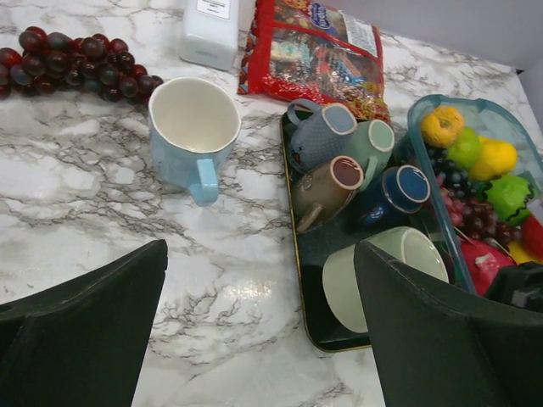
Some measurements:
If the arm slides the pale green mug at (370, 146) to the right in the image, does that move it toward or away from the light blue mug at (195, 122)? Away from.
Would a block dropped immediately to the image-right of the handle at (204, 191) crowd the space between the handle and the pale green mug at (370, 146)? Yes.
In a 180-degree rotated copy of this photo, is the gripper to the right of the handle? No.
